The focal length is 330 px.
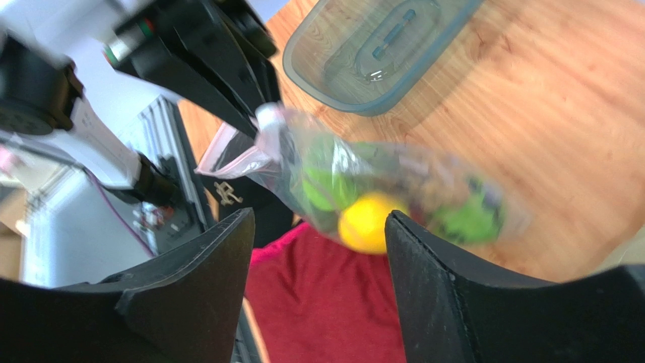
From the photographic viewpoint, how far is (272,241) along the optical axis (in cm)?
52.8

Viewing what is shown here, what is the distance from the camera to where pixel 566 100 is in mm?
417

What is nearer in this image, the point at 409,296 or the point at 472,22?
the point at 409,296

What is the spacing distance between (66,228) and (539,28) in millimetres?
1141

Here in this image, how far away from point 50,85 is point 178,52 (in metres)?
0.310

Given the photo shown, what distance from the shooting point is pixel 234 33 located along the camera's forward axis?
0.610ft

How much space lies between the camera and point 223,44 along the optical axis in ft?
0.567

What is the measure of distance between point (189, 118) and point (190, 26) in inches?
26.42

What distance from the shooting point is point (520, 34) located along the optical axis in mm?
474

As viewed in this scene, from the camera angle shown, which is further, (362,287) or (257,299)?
(257,299)

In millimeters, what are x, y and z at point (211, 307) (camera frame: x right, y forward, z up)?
(-31, 96, -38)

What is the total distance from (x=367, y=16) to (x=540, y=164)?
411 mm

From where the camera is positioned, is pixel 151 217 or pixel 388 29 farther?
pixel 151 217

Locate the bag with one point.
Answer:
[356,171]

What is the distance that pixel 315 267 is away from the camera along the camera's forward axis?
0.454 metres

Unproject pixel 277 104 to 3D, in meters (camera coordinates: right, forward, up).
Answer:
(-0.030, 0.243, 0.057)

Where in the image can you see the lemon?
(368, 221)

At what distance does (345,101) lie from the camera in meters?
0.579

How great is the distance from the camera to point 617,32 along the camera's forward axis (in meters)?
0.417
